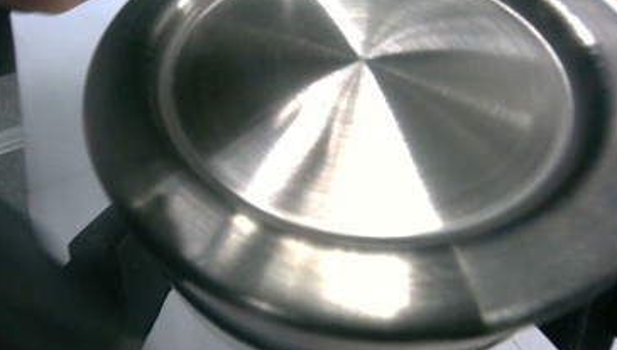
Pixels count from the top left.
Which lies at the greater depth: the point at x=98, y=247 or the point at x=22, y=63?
point at x=22, y=63
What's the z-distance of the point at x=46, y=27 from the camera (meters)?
0.308
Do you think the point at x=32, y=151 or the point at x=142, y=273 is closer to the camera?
point at x=142, y=273
